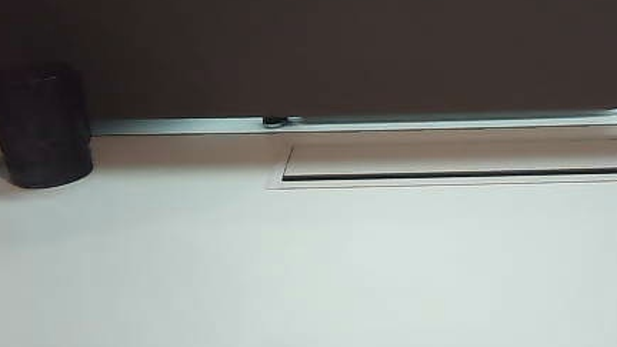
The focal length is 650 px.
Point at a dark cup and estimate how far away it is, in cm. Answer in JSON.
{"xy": [40, 122], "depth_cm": 57.5}
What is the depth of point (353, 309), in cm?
41.8
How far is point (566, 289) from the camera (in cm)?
43.6
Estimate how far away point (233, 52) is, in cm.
67.6
